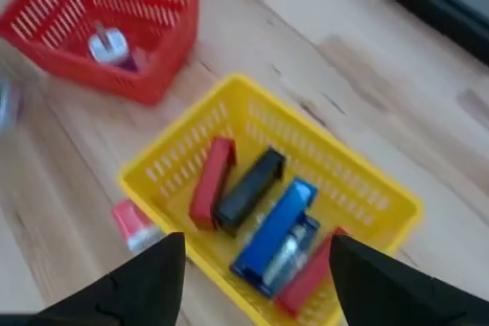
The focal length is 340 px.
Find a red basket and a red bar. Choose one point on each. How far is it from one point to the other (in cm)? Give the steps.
Red basket: pixel (46, 26), depth ≈ 31.9 cm
Red bar: pixel (220, 160), depth ≈ 23.7 cm
Gap in the image plane ≈ 21.5 cm
Depth gap = 31.9 - 23.7 = 8.2 cm
Straight-line distance = √(gap in the image plane² + depth gap²) = √(21.5² + 8.2²) = 23.0 cm
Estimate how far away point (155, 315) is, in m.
0.076
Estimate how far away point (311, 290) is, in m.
0.208
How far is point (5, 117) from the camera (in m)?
0.312
